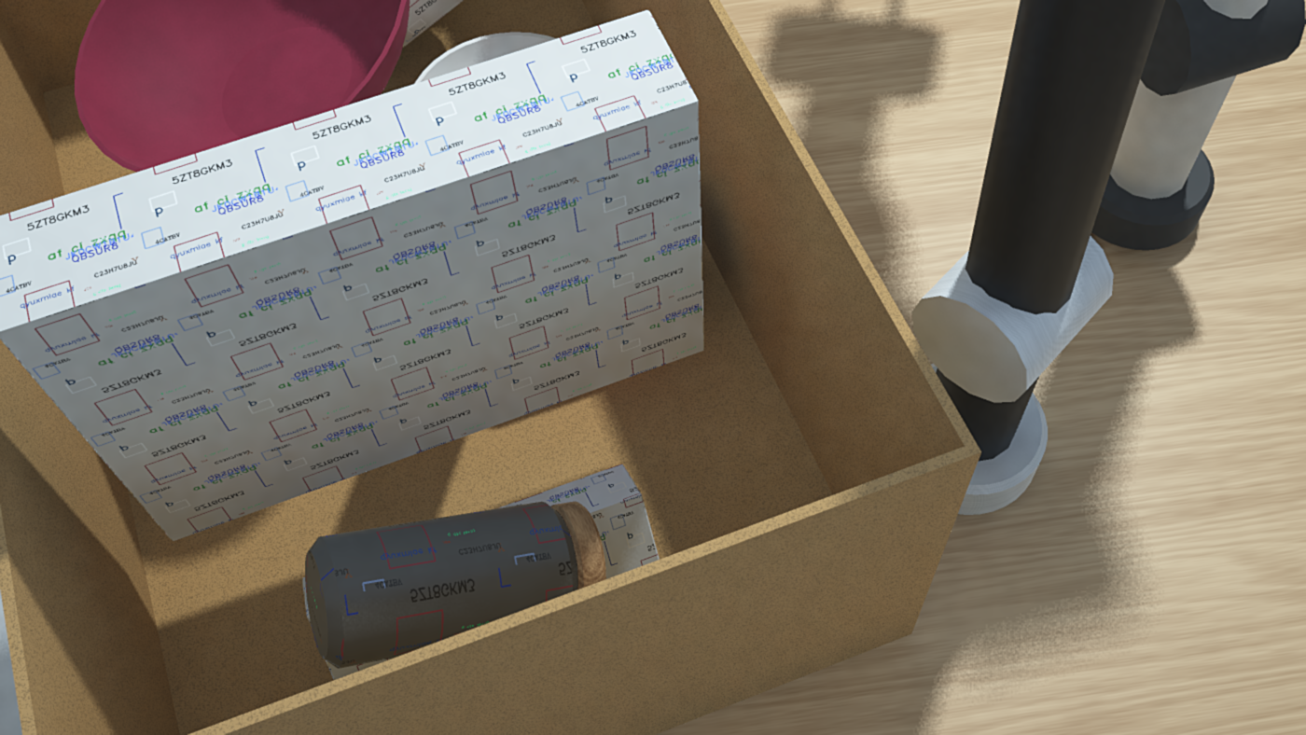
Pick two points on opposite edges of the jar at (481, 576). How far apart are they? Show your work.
Physical size ~ 14.6 cm
Endpoints: (307, 606), (604, 556)
Apparent size = sqrt((604 - 307)**2 + (606 - 556)**2) = 301 px
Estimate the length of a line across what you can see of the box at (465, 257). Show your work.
Physical size ~ 28.9 cm
Endpoints: (45, 391), (699, 183)
Apparent size = sqrt((699 - 45)**2 + (391 - 183)**2) = 686 px
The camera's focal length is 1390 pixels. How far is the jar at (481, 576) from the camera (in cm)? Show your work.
Depth = focal length * physical size / apparent size = 1390 * 14.6 / 301 = 67.4 cm
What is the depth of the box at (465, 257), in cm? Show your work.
Depth = focal length * physical size / apparent size = 1390 * 28.9 / 686 = 58.6 cm
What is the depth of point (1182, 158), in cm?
85.5
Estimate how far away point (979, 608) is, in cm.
78.6
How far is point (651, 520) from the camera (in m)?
0.815
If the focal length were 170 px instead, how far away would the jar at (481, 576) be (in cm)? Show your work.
Depth = focal length * physical size / apparent size = 170 * 14.6 / 301 = 8.2 cm
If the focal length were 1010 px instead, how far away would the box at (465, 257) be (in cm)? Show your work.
Depth = focal length * physical size / apparent size = 1010 * 28.9 / 686 = 42.5 cm
